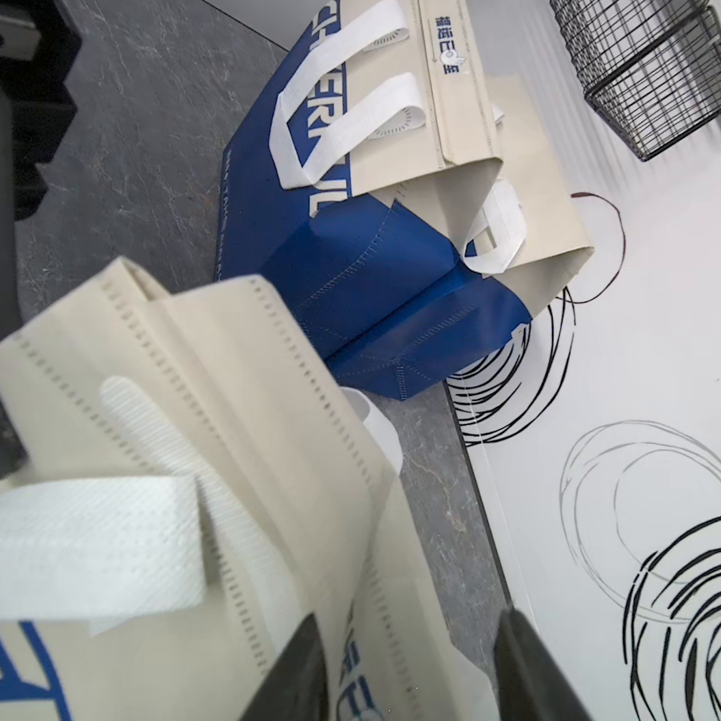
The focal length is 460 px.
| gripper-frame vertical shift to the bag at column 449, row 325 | 63 mm down |
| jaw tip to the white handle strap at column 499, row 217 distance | 305 mm |
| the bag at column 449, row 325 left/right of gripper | Right |
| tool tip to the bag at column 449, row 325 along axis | 324 mm |
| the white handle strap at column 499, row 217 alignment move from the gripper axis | 60 mm right; 30 mm up |
